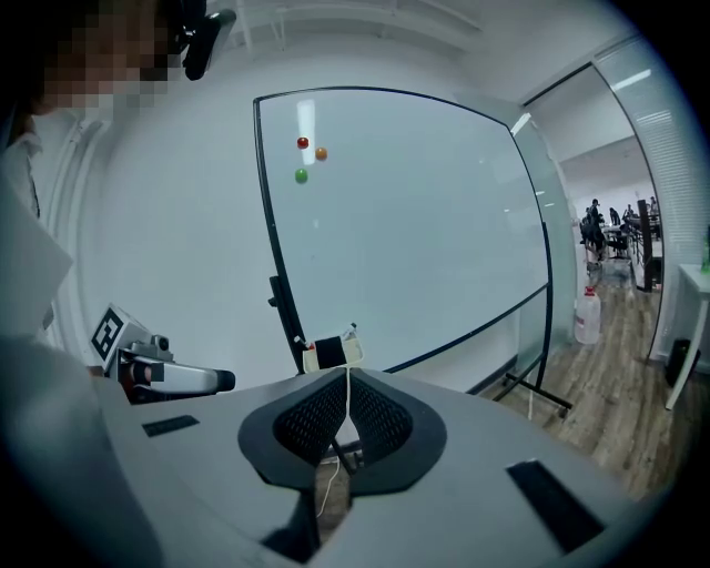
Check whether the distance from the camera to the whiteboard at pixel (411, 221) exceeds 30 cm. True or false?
True
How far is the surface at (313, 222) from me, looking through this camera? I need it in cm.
37.1 cm from the camera.
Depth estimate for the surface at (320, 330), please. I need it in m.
0.387 m.
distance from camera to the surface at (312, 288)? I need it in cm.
I'd estimate 37.9 cm.
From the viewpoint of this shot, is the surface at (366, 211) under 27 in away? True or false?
True
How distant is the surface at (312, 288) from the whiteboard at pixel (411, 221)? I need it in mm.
About 305 mm, straight-line.
